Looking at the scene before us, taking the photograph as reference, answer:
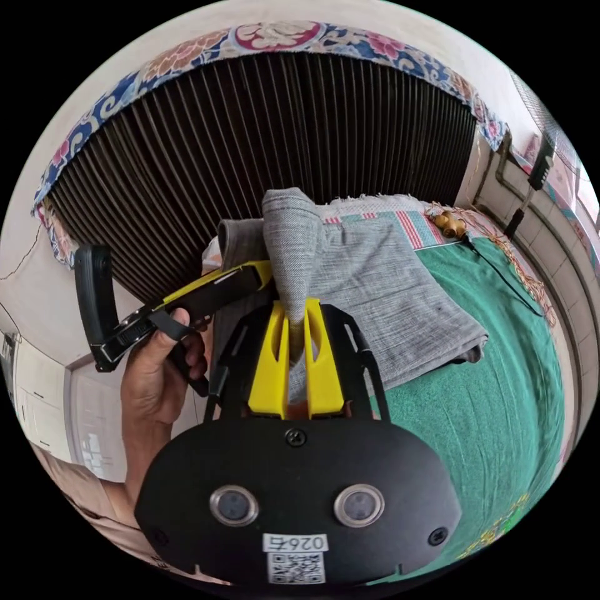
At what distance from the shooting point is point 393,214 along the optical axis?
47.8 cm

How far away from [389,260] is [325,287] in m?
0.179

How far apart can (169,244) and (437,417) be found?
2.839ft

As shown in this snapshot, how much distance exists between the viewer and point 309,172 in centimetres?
43.6

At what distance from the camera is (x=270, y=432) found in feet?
0.151

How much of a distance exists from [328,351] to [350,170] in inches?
23.77

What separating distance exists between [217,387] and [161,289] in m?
0.757

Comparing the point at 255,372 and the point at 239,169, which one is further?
the point at 239,169

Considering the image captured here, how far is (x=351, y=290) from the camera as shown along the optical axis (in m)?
0.337

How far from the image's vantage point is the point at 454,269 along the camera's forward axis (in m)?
0.420

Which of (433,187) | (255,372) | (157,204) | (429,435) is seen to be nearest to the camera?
(255,372)

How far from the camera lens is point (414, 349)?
272mm

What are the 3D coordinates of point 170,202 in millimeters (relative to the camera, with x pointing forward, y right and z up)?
(374, -366, 293)

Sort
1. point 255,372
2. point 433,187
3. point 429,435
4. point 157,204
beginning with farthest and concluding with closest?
point 433,187 > point 157,204 > point 429,435 > point 255,372

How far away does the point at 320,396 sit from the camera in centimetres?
6.3

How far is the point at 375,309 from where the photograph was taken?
0.319 meters

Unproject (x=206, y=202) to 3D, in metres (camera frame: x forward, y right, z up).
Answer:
(0.424, -0.271, 0.303)

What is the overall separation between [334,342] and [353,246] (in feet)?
1.130

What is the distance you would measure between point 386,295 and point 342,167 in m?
0.423

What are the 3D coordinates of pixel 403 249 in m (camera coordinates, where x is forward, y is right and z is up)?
(0.399, 0.271, 0.147)

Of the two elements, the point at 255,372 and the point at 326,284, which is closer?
the point at 255,372

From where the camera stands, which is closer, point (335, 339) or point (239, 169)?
point (335, 339)

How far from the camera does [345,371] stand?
7.2 centimetres
